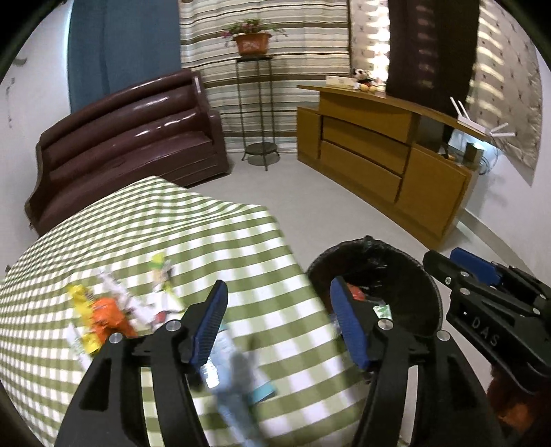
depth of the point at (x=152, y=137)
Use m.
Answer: 1.43 metres
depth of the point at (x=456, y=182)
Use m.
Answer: 0.65 metres
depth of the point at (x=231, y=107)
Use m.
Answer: 1.70 metres
